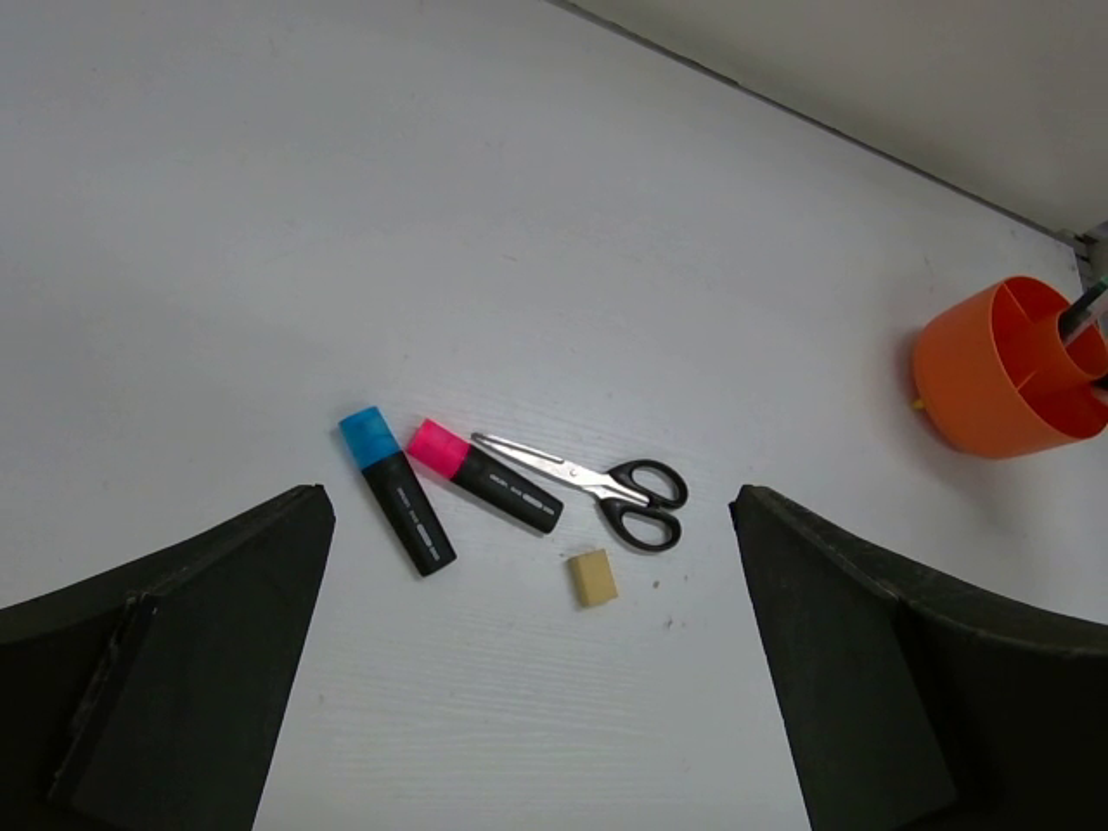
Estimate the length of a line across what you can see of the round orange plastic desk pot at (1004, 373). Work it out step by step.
Physical size ~ 15.4 cm
Edges: (1007, 277), (1007, 457)
Apparent size = 457 - 277 = 180 px
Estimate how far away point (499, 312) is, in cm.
47.5
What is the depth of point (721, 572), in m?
0.480
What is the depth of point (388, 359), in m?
0.432
